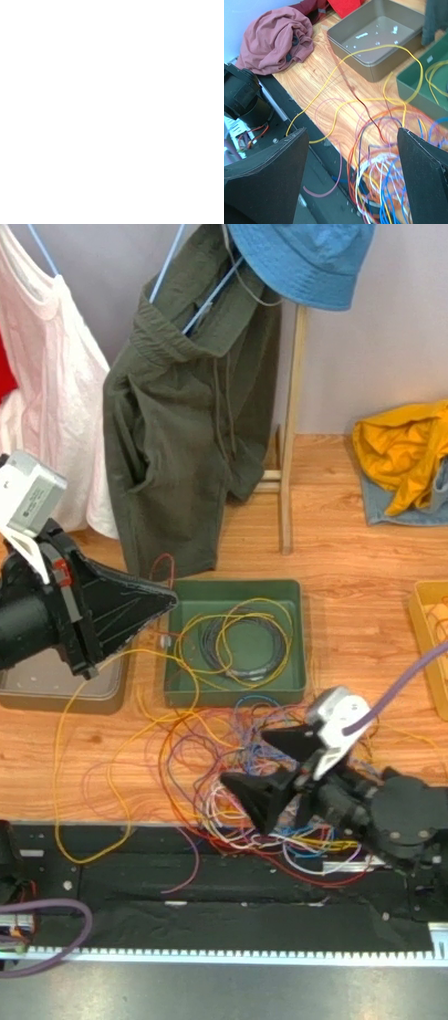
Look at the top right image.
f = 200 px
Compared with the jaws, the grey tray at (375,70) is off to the right.
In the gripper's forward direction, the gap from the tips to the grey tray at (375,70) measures 9.9 inches.
